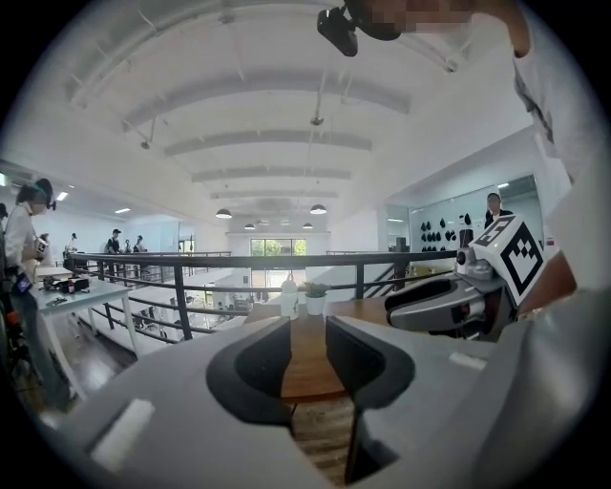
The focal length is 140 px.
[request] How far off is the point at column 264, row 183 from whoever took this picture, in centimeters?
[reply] 463.9
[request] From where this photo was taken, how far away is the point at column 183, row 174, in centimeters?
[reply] 341.4
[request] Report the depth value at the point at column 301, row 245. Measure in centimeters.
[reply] 650.8
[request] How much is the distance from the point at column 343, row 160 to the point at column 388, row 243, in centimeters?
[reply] 262.3
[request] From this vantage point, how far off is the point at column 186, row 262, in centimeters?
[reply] 86.3
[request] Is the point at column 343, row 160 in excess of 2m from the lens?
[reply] yes
